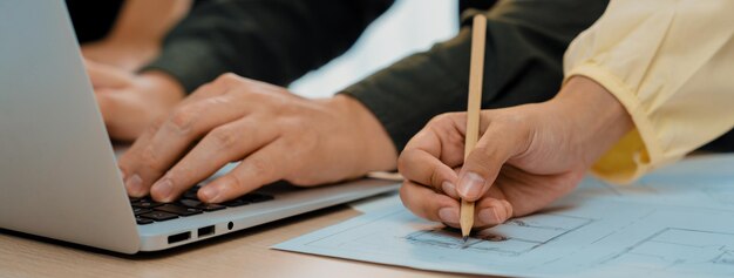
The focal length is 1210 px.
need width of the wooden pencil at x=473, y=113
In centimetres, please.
0.6 centimetres
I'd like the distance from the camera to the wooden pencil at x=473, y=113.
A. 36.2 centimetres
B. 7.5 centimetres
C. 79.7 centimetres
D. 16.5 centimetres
C
